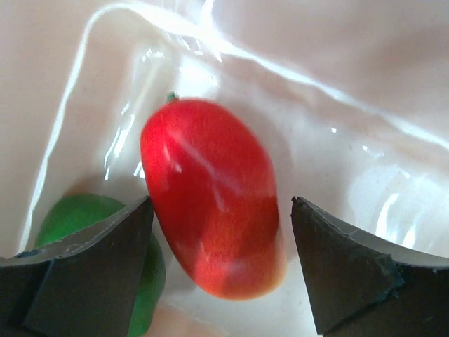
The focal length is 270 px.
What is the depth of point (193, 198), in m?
0.119
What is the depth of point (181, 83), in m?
0.173
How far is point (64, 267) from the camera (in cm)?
6.8
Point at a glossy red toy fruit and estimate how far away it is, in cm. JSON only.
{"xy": [209, 173], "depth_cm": 11.7}
